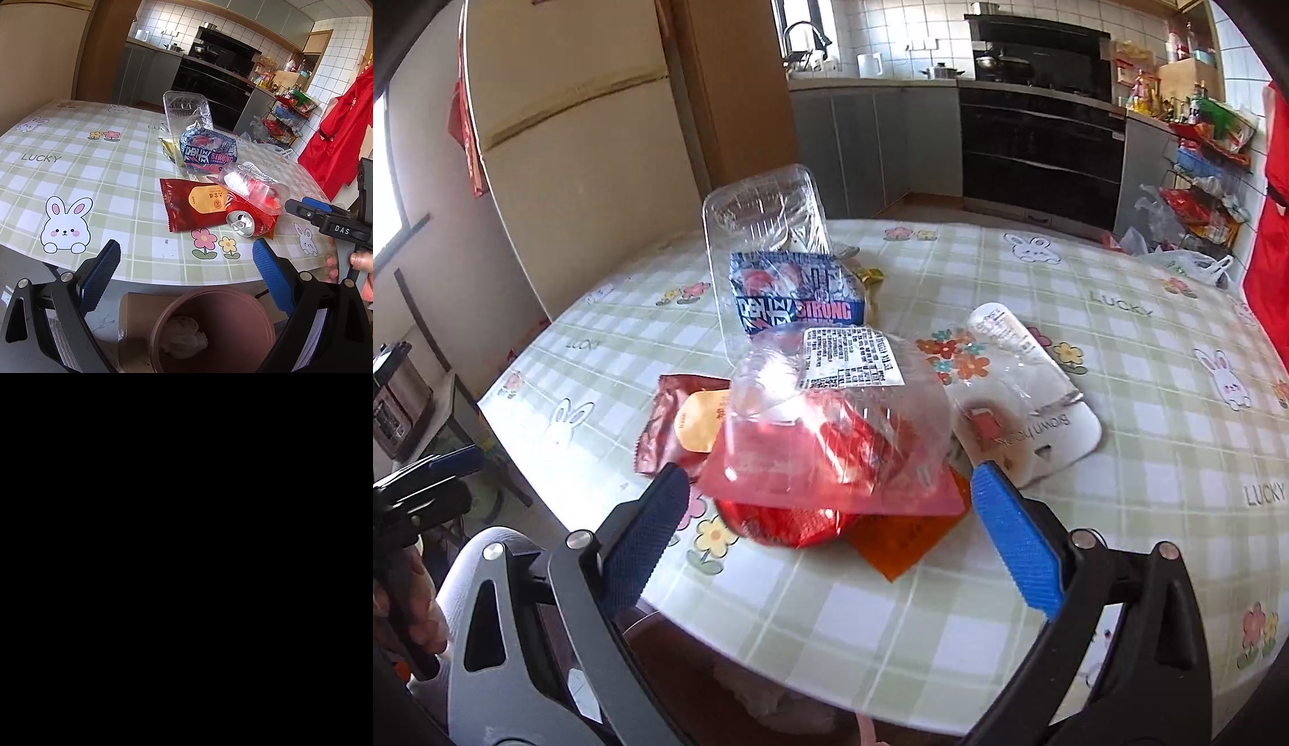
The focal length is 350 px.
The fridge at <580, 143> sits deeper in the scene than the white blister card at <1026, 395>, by 23 cm.
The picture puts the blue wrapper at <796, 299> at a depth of 27 cm.
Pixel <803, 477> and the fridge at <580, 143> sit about 77 cm from each other.
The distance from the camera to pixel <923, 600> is 15 cm.
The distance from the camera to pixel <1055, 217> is 151 cm.
